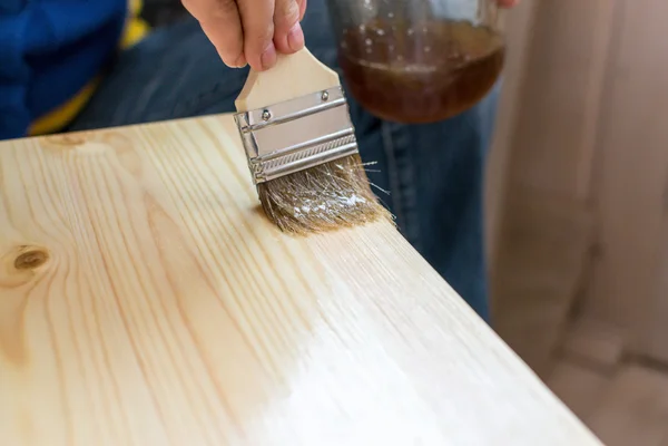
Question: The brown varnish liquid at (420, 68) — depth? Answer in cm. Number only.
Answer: 69.4

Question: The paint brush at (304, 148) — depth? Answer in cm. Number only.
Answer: 62.5

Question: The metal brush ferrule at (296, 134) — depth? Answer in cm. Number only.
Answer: 62.0

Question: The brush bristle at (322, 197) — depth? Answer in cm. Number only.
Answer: 62.7

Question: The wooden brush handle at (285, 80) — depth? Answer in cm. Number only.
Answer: 61.0

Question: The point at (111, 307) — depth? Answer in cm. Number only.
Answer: 55.5

